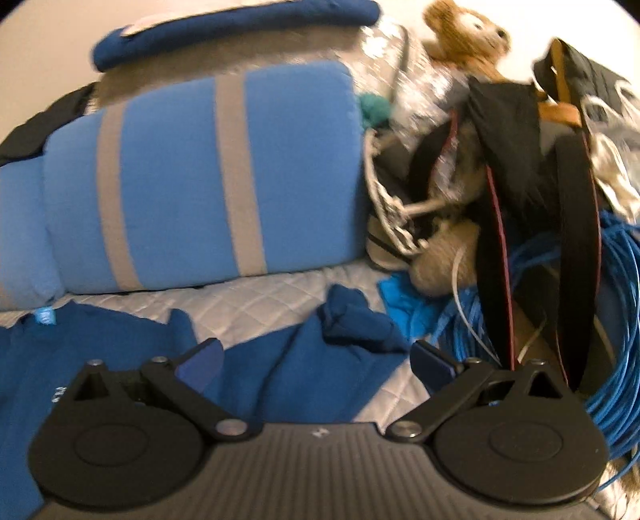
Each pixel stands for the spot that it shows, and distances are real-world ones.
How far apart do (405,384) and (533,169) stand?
29.0cm

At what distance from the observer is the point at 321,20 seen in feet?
1.17

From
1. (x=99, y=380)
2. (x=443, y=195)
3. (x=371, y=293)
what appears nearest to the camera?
(x=99, y=380)

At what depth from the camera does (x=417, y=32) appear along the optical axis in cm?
55.7

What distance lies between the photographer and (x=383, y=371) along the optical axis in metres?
0.28

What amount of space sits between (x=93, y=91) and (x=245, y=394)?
24.55 inches

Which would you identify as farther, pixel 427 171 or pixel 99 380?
pixel 427 171

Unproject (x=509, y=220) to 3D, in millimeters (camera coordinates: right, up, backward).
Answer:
(217, 58, -285)

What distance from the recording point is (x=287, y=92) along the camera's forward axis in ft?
1.19

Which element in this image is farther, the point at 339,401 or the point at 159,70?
the point at 159,70

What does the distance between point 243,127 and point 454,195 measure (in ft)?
0.97

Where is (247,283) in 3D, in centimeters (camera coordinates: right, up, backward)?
(-10.2, -1.7, -41.9)

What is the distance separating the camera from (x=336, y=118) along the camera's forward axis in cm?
37.9

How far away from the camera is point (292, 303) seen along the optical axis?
386mm

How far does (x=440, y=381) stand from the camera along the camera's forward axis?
0.317ft

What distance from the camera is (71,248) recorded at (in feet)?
1.22

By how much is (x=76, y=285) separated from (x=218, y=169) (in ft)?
1.11
